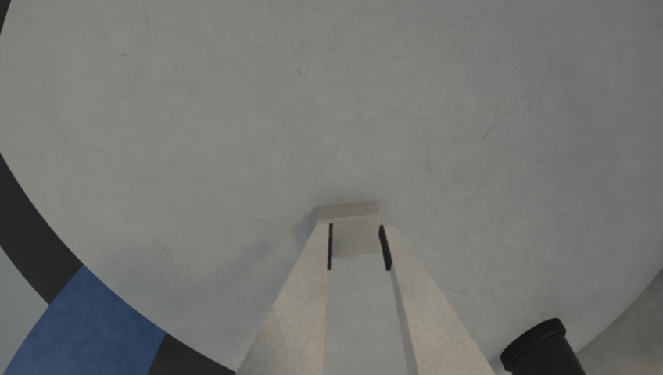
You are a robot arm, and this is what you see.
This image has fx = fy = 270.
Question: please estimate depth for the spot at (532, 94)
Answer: Roughly 107 mm.

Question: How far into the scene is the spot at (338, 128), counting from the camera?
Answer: Roughly 118 mm.

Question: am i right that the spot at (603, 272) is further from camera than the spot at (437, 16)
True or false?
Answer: True.

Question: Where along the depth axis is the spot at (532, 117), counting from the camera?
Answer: Roughly 112 mm.

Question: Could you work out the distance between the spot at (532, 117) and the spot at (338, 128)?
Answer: Roughly 107 mm.

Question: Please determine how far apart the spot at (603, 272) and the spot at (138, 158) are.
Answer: Roughly 441 mm.

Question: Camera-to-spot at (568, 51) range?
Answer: Roughly 93 mm.

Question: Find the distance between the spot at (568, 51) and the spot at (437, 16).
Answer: Roughly 87 mm.

